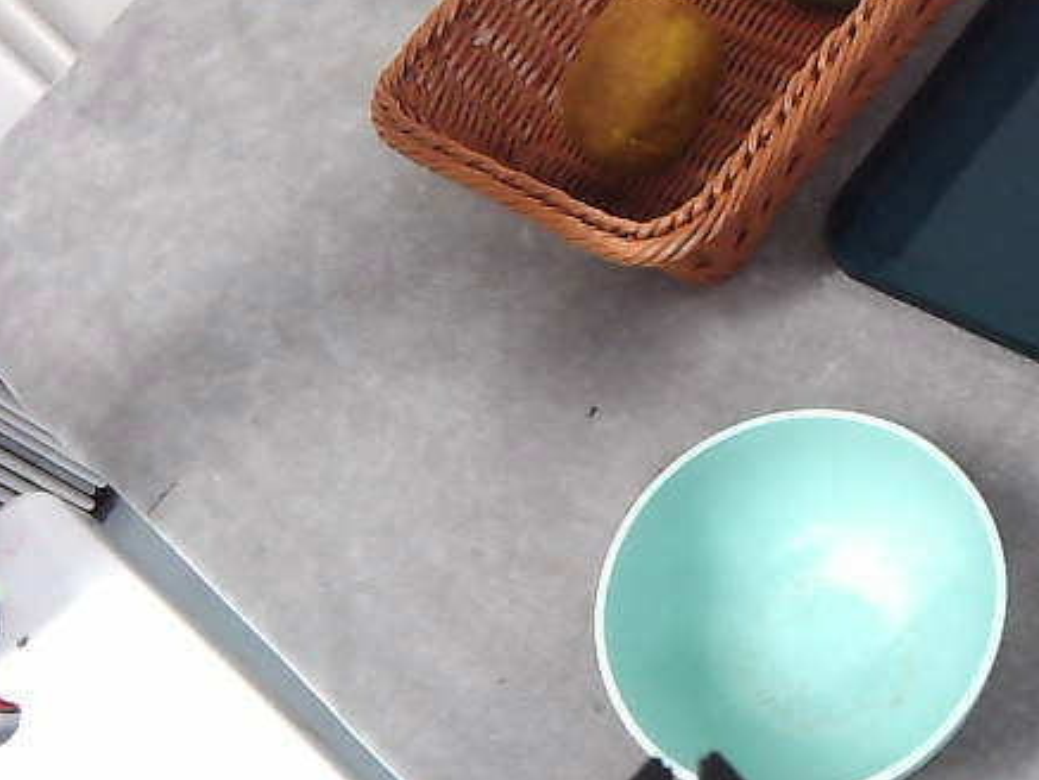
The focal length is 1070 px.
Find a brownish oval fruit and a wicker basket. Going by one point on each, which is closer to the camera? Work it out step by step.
Brownish oval fruit: at (640, 77), depth ~ 42.6 cm
Wicker basket: at (709, 193), depth ~ 36.4 cm
Compare the depths: 36.4 < 42.6
Closer to the camera: wicker basket
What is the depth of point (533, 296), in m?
0.461
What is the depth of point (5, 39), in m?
1.236
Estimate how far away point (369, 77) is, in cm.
56.1
